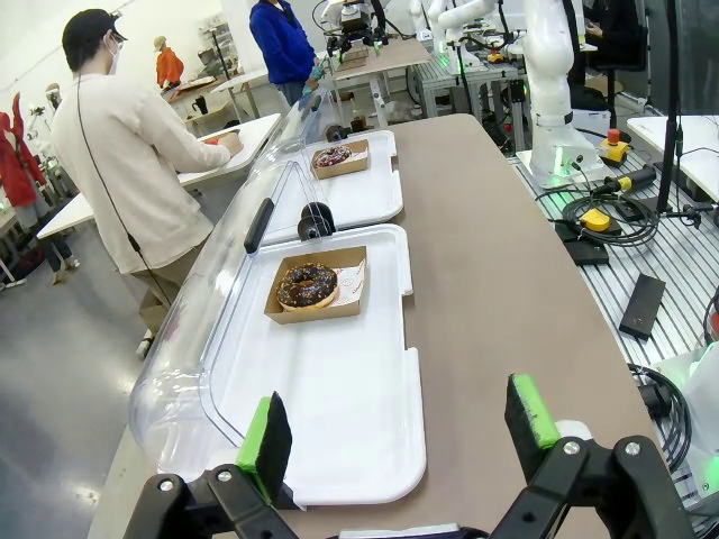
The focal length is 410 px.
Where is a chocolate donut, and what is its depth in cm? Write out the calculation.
Position in the image: (308, 286)
Opposite edges: (277, 288), (337, 284)
Span in the image = sqrt((337 - 277)^2 + (288 - 284)^2) = 60 px
Actual span ≈ 9.1 cm
Depth = focal length * actual span / span in the image = 410 * 9.1 / 60 = 62.2 cm
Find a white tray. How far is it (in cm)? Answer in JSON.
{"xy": [343, 375], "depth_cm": 48.3}
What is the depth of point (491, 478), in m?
0.344
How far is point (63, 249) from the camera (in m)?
3.070
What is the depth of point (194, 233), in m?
1.090
